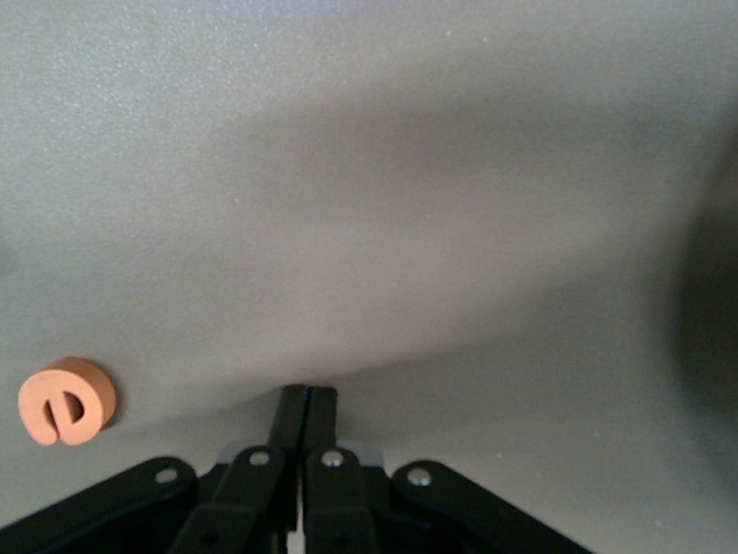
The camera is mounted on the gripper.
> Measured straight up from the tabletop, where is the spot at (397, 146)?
Measured up from the tabletop, the spot at (397, 146) is at 0.0 cm.
